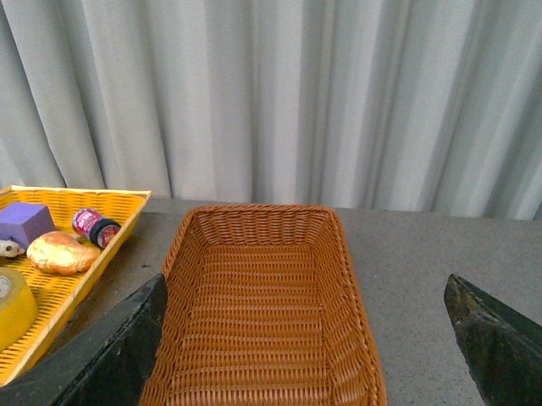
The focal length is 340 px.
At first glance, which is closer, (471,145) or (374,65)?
(374,65)

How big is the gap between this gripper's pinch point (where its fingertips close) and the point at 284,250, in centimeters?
44.9

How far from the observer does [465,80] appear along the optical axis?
1.918 ft

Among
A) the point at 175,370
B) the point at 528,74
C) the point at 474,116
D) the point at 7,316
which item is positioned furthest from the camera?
the point at 474,116

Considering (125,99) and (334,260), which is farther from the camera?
(125,99)

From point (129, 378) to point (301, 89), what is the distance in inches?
22.20

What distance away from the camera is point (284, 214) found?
1.802 ft

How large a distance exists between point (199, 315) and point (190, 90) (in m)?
0.39

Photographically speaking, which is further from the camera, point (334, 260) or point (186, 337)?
point (334, 260)

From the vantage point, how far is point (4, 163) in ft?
2.23

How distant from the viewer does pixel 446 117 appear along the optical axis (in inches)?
23.33

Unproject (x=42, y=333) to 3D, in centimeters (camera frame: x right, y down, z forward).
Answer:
(-23.9, 13.2, 34.8)

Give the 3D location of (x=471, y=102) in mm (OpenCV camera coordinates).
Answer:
(363, -190, 607)

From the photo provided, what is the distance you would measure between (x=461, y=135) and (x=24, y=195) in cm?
83.1

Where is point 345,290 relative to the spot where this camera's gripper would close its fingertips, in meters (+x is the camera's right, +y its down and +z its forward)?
(0.080, 0.077, 0.299)

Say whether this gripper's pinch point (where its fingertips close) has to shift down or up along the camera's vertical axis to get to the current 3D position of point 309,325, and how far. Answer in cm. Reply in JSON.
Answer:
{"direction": "down", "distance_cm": 12.4}

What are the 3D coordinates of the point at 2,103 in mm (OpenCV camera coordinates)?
(-487, -188, 605)

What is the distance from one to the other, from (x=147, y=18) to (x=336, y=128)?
0.38 metres

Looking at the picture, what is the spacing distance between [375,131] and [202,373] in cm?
50.2

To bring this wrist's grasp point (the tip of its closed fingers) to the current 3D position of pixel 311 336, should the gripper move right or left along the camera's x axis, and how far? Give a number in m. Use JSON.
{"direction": "right", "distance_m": 0.040}

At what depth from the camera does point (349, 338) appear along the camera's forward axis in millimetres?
353

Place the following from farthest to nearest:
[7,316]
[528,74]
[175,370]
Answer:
[528,74], [7,316], [175,370]

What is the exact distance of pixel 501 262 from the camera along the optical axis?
54.4 cm

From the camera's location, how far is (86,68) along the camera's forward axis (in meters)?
0.60

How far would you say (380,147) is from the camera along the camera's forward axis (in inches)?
26.16

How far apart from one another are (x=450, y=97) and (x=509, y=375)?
1.971ft

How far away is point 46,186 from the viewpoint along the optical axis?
0.71 meters
